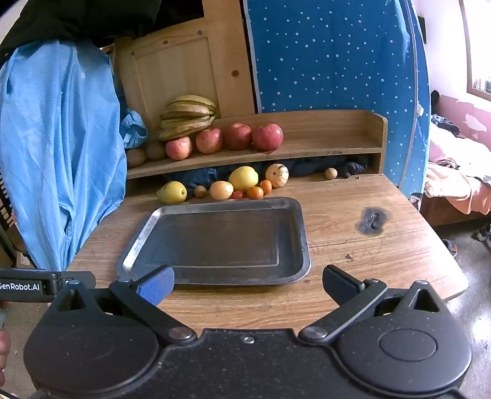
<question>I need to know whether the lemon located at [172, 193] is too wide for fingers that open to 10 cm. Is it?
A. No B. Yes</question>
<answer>A.</answer>
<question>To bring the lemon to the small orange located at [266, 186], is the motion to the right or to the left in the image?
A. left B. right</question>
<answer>B.</answer>
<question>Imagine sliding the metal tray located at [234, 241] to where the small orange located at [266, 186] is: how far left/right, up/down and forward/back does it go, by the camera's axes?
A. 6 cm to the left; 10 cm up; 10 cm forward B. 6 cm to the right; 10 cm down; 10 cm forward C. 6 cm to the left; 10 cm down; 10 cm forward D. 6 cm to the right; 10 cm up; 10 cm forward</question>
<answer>D.</answer>
